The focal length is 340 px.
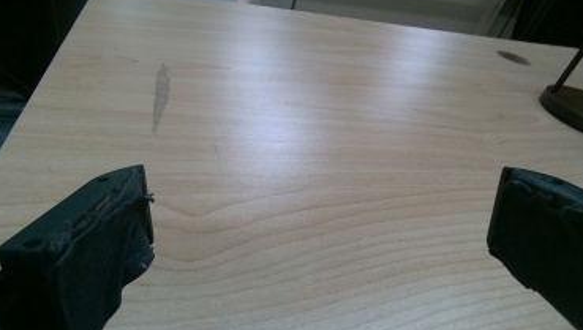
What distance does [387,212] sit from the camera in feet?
0.62

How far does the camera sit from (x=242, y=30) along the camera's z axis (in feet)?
1.17

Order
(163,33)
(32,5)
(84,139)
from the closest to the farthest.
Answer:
1. (84,139)
2. (163,33)
3. (32,5)

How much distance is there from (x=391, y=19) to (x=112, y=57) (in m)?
1.62

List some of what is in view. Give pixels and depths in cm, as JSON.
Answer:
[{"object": "holder", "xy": [580, 108], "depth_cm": 34.6}]

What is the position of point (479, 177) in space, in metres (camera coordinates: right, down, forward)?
(0.127, 0.009, 0.233)

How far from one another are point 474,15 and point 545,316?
6.272 feet

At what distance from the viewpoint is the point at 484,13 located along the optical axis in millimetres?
1704

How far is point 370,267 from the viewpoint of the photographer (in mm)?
156

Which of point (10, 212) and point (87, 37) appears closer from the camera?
point (10, 212)

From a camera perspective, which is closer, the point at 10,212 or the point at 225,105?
the point at 10,212

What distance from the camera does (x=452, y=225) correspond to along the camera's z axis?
7.49 inches

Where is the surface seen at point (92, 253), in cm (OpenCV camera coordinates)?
(-3.8, 1.7, 6.3)

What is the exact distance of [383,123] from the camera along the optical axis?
264 mm

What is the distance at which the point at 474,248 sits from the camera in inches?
7.06

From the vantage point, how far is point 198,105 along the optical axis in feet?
0.76

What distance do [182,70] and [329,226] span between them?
0.17 metres

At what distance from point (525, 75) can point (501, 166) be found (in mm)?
268
